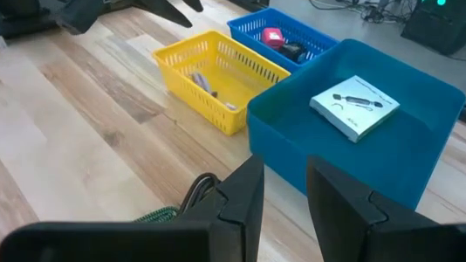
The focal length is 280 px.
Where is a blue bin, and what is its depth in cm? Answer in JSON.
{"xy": [390, 161], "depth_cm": 36.4}
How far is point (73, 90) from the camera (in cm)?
38.0
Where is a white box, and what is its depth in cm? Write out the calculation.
Location: (355, 106)
Opposite edges: (333, 86), (377, 123)
Size in pixels = √((377 − 333)² + (123 − 86)²) = 57 px
Actual size ≈ 8.3 cm
Distance = focal length × actual size ÷ size in pixels = 280 × 8.3 ÷ 57 = 40.8 cm
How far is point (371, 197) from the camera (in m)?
0.070
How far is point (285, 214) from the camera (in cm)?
29.3
